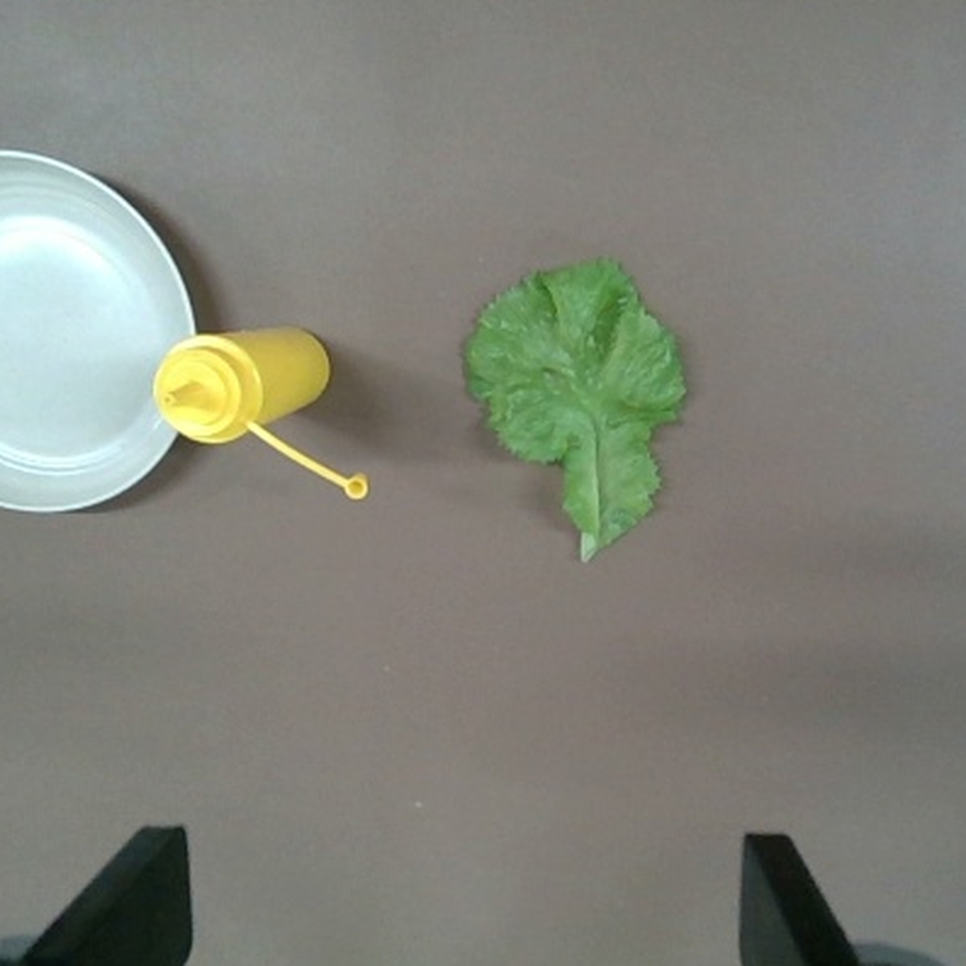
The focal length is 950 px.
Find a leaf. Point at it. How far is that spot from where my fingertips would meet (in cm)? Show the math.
Where the fingertips would meet: at (474, 855), depth ≈ 16.4 cm
Leaf: at (570, 363), depth ≈ 52.4 cm
Forward = object depth − fingertip depth = 52.4 − 16.4 = 36.0 cm
Right of the fingertips ≈ 3.0 cm
Down from the fingertips ≈ -14.2 cm
Total distance = √(forward² + right² + down²) = √(36.0² + 3.0² + (-14.2)²) = 38.8 cm
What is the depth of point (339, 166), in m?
0.522
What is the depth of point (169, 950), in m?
0.142
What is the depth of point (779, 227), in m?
0.524
